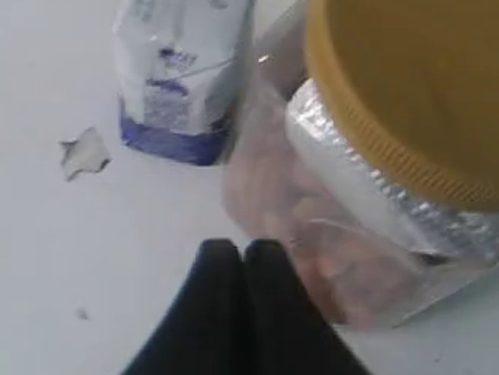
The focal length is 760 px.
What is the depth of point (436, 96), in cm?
19.3
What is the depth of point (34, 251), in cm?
31.6
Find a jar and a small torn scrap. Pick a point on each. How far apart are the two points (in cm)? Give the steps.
Jar: at (462, 72), depth ≈ 19.6 cm
Small torn scrap: at (84, 157), depth ≈ 33.7 cm
Offset in the image plane ≈ 12.9 cm
Depth offset = 33.7 − 19.6 = 14.1 cm
Straight-line distance = √(offset in the image plane² + depth offset²) = √(12.9² + 14.1²) = 19.1 cm
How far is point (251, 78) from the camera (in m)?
0.24
